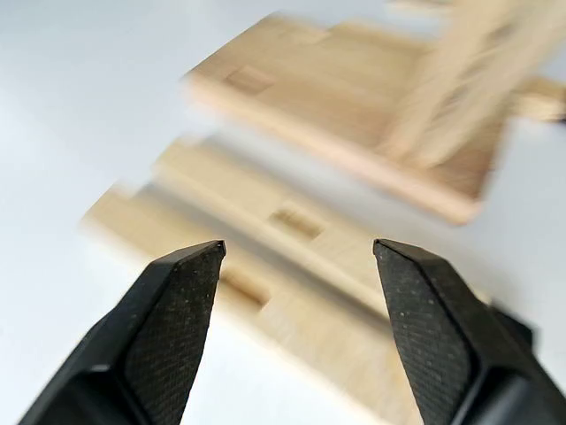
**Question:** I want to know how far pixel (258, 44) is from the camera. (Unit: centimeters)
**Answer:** 24.4 cm

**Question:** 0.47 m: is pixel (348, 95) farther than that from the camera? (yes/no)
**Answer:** no

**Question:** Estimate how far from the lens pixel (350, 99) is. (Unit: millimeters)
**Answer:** 210 mm

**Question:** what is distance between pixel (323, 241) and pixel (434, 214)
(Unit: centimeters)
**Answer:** 8.5 cm

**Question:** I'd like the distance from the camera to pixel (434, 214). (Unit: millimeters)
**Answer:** 183 mm

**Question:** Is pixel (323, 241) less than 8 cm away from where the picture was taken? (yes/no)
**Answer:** no

